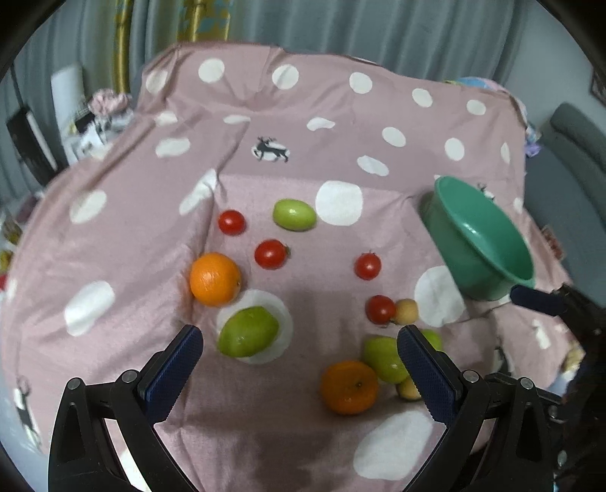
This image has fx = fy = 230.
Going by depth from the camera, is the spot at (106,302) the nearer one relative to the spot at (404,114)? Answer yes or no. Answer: Yes.
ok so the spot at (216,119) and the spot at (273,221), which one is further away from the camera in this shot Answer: spot at (216,119)
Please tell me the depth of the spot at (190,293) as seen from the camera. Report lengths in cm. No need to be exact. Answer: 19
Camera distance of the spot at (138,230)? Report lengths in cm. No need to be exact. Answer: 23
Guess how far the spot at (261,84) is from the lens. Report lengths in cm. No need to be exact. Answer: 46
